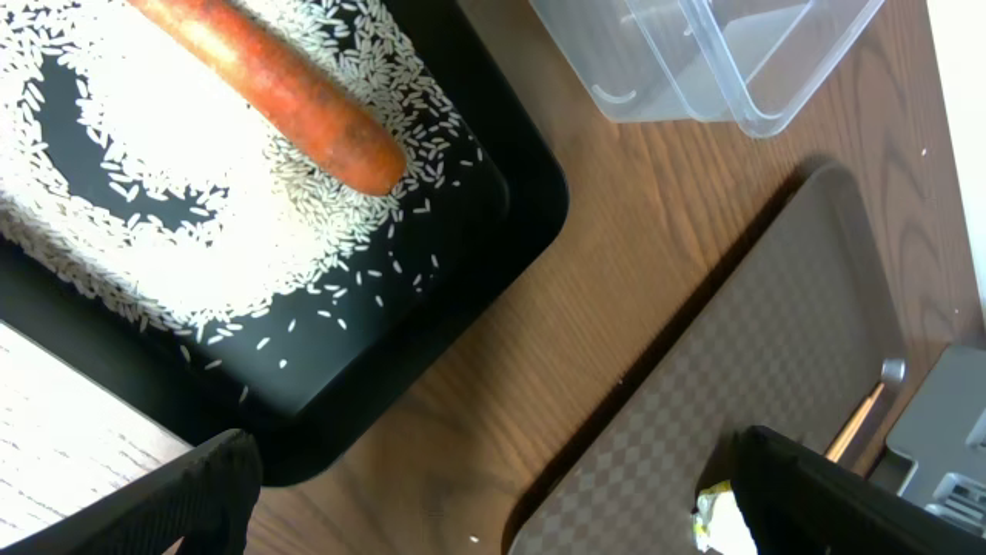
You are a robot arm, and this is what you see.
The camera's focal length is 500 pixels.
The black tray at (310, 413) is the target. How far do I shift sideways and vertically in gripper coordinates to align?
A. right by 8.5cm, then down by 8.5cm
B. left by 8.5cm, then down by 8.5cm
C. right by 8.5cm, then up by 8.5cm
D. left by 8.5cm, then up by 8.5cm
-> B.
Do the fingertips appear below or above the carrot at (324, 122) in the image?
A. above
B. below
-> B.
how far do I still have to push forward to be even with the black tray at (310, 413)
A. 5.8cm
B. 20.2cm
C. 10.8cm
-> C.
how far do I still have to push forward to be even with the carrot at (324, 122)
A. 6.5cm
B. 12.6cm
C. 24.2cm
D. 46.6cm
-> B.
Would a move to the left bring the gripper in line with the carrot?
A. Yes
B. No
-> A.
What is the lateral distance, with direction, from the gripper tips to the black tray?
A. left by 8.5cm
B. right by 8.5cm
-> A.
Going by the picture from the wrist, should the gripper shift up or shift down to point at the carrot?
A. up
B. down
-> A.
